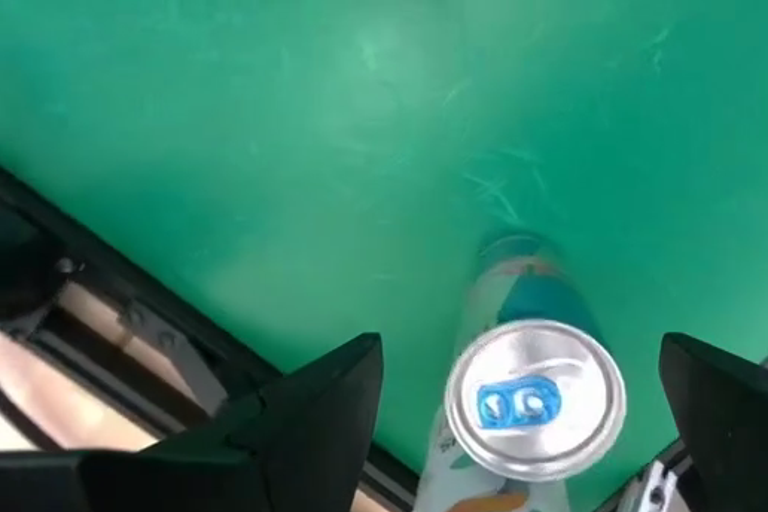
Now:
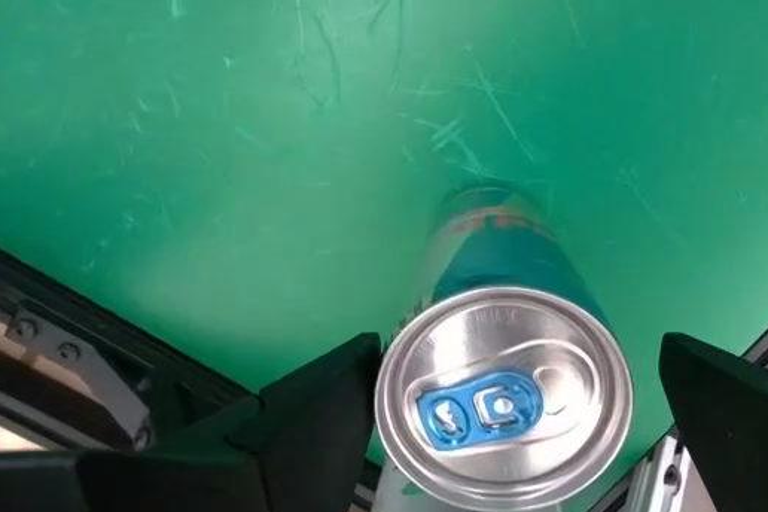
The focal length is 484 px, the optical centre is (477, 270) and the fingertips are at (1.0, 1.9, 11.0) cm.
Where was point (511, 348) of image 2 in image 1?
[543, 362]
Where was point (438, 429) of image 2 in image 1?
[487, 414]
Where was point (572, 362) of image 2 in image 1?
[583, 376]
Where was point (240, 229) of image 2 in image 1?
[311, 251]
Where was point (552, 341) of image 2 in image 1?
[572, 361]
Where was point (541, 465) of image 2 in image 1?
[556, 448]
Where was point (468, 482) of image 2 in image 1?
[498, 455]
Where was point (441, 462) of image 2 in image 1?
[484, 439]
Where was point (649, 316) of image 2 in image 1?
[647, 346]
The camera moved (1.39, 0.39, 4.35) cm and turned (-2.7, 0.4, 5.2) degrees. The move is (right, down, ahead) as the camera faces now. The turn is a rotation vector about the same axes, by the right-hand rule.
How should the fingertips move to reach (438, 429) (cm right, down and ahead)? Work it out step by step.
Match in image 1: (487, 414)
Lens distortion: small
With the camera's turn undone = (487, 414) rotated by (2.7, -0.4, -5.2) degrees = (495, 388)
Disparity in x = 495 - 438 = 57 px
Pixels from centre = 495 - 477 = 18 px
Depth = (focal length * move right - pixels from centre * move ahead) / disparity = (484 * 1.39 - 18 * 4.35) / 57 = (672.76 - 78.3) / 57 = 594.46 / 57 = 10.4 cm
Right of the camera = (x - centre x) * depth / focal length = (438 - 477) * 10.4 / 484 = -0.8 cm
Down from the camera = (y - centre y) * depth / focal length = (429 - 270) * 10.4 / 484 = 3.4 cm
From the fingertips = (right, down, depth) - fingertips = (-0.8, 3.4, 10.4) - (1.0, 1.9, 11.0) = (-1.8, 1.5, -0.6) cm
Between the fingers? maybe
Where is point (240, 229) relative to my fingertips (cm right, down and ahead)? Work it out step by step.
Match in image 1: (311, 251)
Lens distortion: small
With the camera's turn undone = (311, 251) rotated by (2.7, -0.4, -5.2) degrees = (305, 243)
Disparity in x = 305 - 240 = 65 px
Pixels from centre = 305 - 477 = -172 px
Depth = (focal length * move right - pixels from centre * move ahead) / disparity = (484 * 1.39 - (-172) * 4.35) / 65 = (672.76 - (-748.2)) / 65 = 1420.96 / 65 = 21.9 cm
Right of the camera = (x - centre x) * depth / focal length = (240 - 477) * 21.9 / 484 = -10.7 cm
Down from the camera = (y - centre y) * depth / focal length = (229 - 270) * 21.9 / 484 = -1.9 cm
From the fingertips = (right, down, depth) - fingertips = (-10.7, -1.9, 21.9) - (1.0, 1.9, 11.0) = (-11.7, -3.8, 10.9) cm
Between the fingers? no
